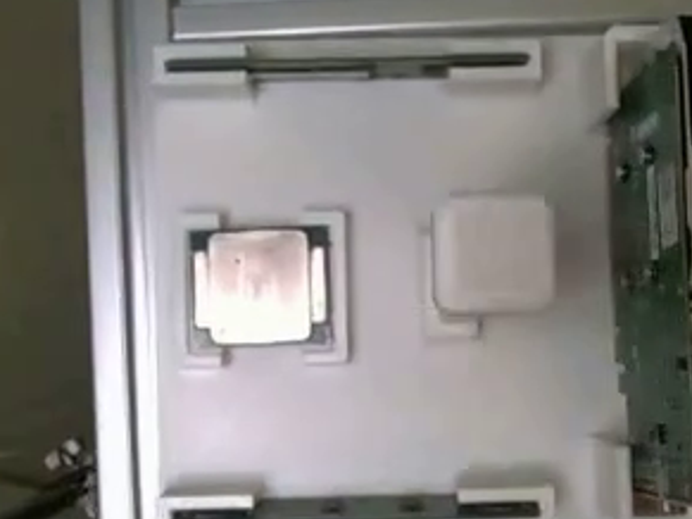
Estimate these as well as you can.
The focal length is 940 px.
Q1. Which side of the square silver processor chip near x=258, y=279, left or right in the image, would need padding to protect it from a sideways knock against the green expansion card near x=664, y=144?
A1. right

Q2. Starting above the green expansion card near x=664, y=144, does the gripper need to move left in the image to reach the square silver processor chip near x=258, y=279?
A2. yes

